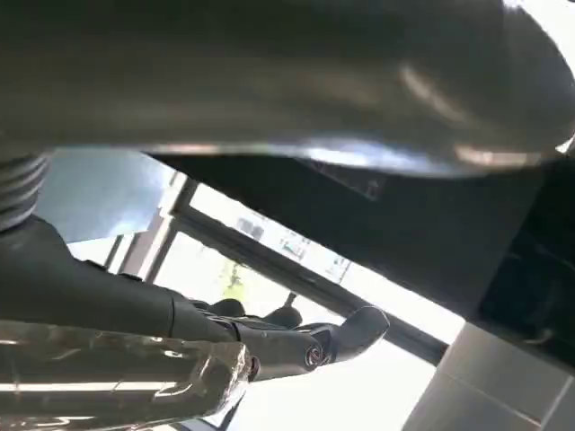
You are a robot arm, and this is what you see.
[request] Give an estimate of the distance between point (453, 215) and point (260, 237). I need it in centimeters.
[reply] I get 247.3 centimeters.
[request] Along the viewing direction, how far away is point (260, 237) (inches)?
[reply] Estimated at 107.8 inches.
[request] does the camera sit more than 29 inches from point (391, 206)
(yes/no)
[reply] no
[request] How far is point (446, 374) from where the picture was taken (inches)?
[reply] It's 95.8 inches away.
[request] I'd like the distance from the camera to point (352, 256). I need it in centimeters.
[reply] Looks like 29.8 centimeters.
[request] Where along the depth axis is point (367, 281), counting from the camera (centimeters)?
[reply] About 267.3 centimeters.
